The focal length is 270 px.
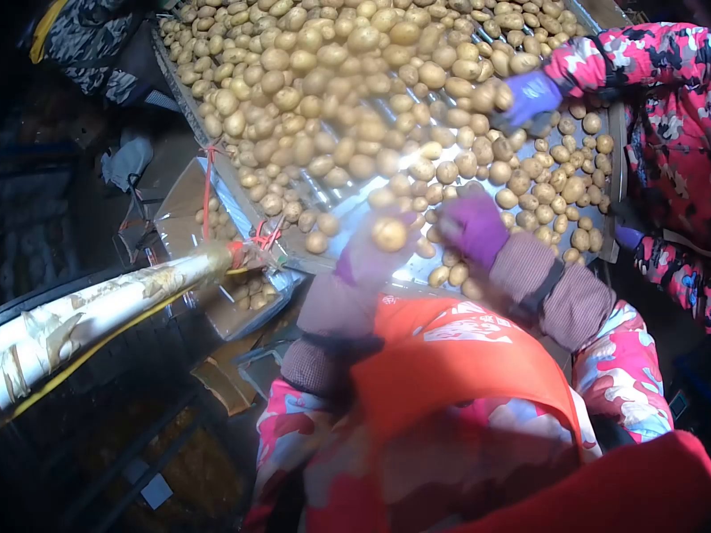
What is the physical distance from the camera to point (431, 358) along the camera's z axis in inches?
7.58

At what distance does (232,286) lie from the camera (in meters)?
0.70

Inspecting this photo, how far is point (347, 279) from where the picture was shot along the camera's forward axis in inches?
14.98

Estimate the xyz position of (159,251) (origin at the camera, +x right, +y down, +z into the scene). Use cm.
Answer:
(-71.7, -5.6, 80.9)

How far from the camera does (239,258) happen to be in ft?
1.35

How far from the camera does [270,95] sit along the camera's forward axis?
42.5 centimetres

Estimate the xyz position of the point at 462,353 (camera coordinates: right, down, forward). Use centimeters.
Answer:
(8.3, 6.8, 19.5)

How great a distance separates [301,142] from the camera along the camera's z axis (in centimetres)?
48.8

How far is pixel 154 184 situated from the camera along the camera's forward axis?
4.418 ft

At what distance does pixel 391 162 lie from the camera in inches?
18.62

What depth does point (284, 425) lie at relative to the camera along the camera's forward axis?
29.6 centimetres

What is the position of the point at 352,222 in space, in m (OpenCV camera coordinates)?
(-0.007, -0.087, 0.540)
